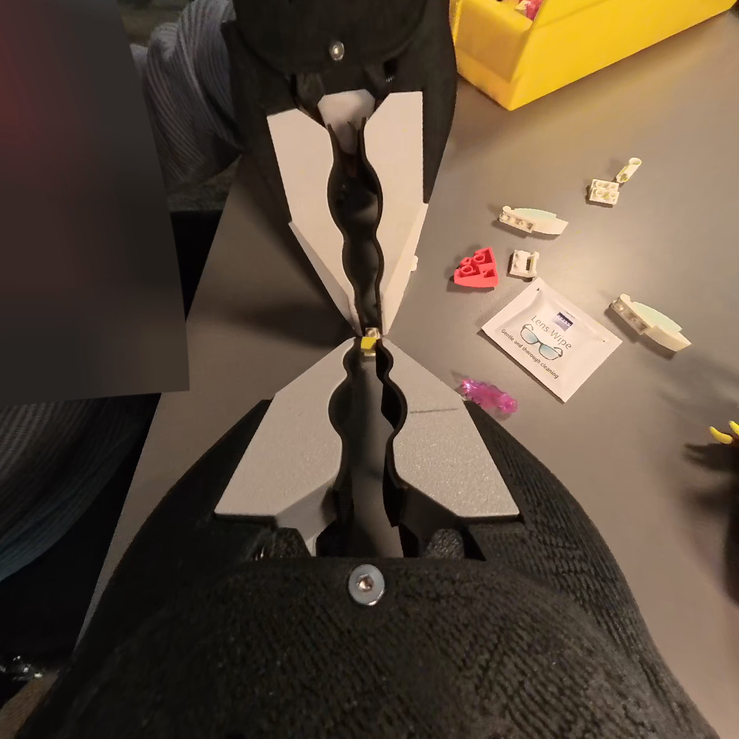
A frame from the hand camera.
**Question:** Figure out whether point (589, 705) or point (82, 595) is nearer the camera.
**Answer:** point (589, 705)

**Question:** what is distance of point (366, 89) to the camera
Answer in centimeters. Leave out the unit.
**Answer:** 13.4

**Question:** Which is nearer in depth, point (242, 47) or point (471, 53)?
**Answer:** point (242, 47)

